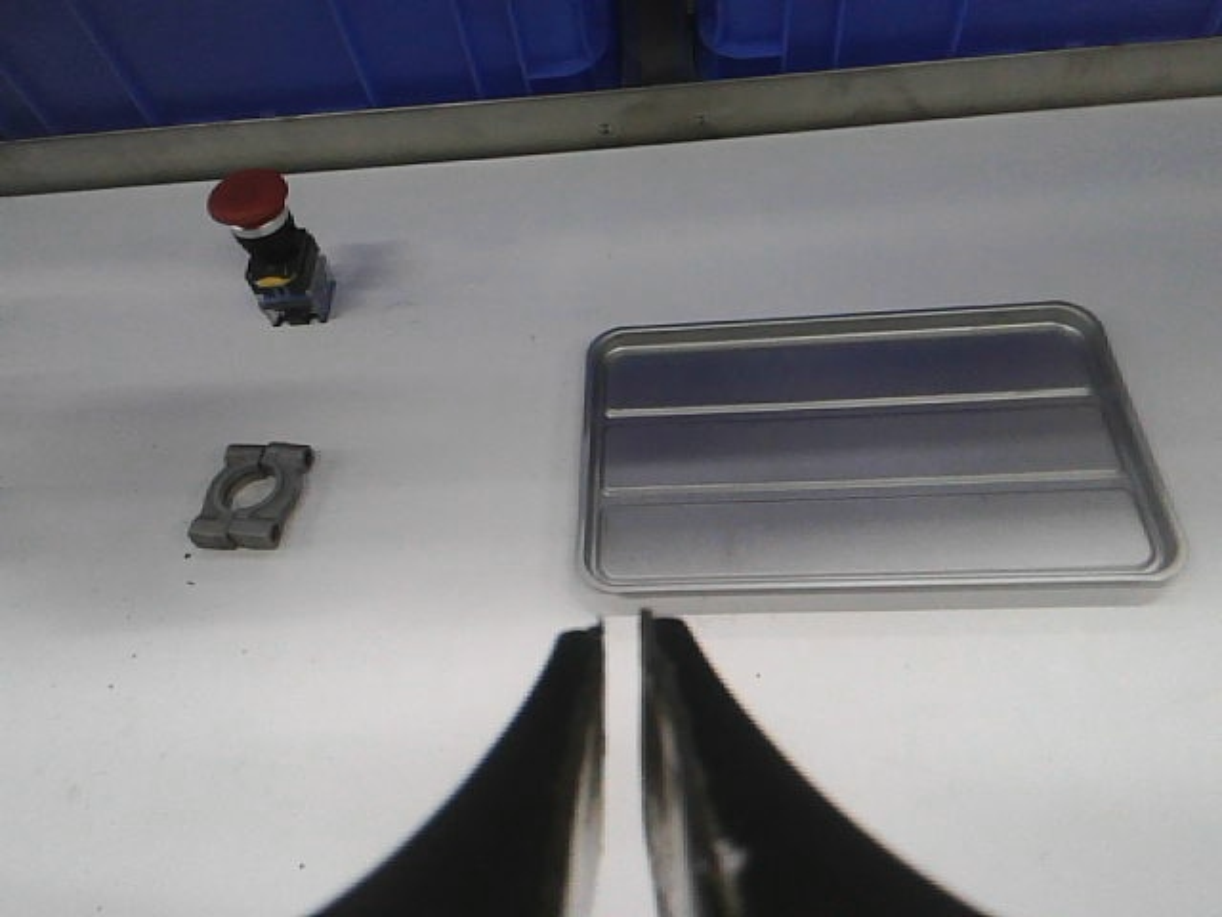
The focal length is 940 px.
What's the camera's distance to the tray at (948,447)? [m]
Looks like 0.404 metres.

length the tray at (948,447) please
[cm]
It comes to about 23.2 centimetres.

